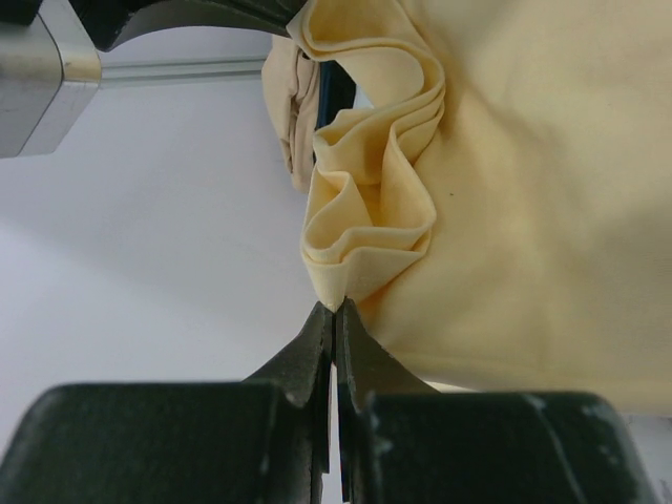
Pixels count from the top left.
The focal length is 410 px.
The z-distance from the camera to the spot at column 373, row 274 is fourteen centimetres.
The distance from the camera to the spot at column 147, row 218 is fifty-eight centimetres.
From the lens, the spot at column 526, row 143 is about fifteen centimetres away.
